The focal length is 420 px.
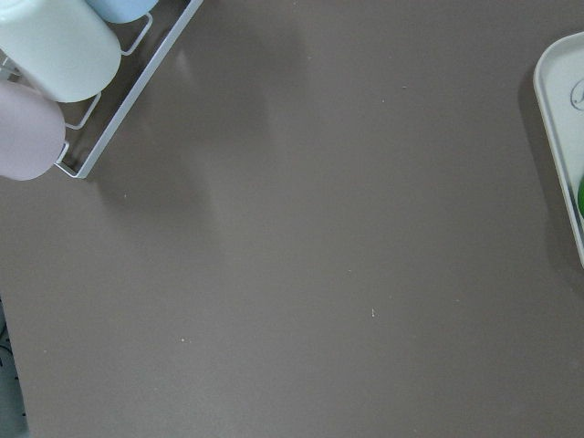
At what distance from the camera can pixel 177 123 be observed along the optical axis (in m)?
0.412

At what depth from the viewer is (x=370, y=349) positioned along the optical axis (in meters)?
0.395

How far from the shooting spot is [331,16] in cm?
38.9

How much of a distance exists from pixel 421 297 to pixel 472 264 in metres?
0.054

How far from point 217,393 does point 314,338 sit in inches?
4.42

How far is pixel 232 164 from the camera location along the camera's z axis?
16.01 inches

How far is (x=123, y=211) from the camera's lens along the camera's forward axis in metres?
0.424

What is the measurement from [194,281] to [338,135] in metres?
0.197

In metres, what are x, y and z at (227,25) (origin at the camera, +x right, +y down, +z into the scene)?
(-0.061, -0.186, 0.402)

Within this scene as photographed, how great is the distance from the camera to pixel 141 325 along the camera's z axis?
426 mm

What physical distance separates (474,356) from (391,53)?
0.284 metres

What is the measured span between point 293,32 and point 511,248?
0.278 metres

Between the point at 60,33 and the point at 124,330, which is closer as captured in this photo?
the point at 60,33

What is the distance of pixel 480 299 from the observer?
14.98 inches

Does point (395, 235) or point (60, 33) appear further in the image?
point (395, 235)

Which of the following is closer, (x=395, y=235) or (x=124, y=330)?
(x=395, y=235)

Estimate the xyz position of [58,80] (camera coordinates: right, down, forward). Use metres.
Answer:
(-0.178, -0.107, 0.323)

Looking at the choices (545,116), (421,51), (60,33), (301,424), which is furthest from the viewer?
(301,424)

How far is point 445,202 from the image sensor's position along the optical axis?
0.382m

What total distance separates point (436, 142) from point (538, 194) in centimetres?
9.9

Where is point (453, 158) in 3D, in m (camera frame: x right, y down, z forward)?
(0.144, -0.057, 0.380)

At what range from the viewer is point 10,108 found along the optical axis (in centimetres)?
31.0

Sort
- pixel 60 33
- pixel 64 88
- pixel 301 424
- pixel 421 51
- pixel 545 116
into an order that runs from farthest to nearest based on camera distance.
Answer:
1. pixel 301 424
2. pixel 421 51
3. pixel 545 116
4. pixel 64 88
5. pixel 60 33
